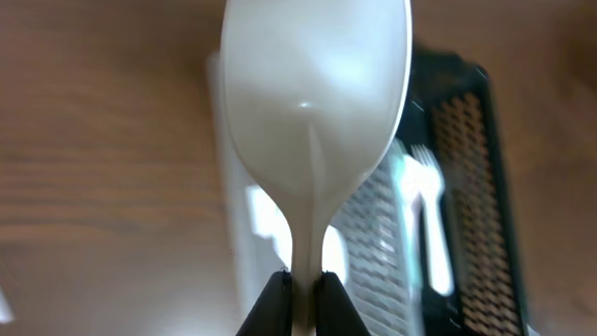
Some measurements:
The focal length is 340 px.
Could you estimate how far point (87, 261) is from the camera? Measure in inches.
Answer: It's 10.6 in away.
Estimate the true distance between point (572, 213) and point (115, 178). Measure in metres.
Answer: Somewhere around 0.571 m.
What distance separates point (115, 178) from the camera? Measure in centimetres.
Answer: 28.2 cm from the camera.
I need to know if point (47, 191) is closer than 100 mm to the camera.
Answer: No
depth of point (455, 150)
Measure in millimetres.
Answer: About 351 mm from the camera.
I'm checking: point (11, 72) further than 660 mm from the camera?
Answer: No
